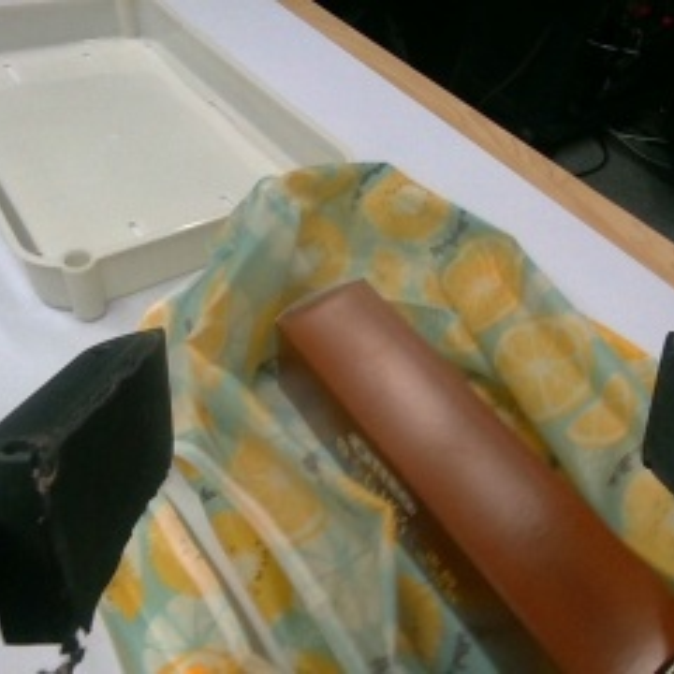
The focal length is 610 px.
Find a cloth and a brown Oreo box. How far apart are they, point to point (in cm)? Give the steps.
Cloth: pixel (268, 582), depth ≈ 22.3 cm
Brown Oreo box: pixel (565, 608), depth ≈ 19.6 cm
Offset across the image ≈ 9.9 cm
Depth offset = 22.3 - 19.6 = 2.7 cm
Straight-line distance = √(offset across the image² + depth offset²) = √(9.9² + 2.7²) = 10.3 cm
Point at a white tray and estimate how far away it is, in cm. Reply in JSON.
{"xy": [113, 127], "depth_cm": 44.3}
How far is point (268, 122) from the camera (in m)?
0.447
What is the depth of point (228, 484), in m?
0.240
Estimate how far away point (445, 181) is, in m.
0.461
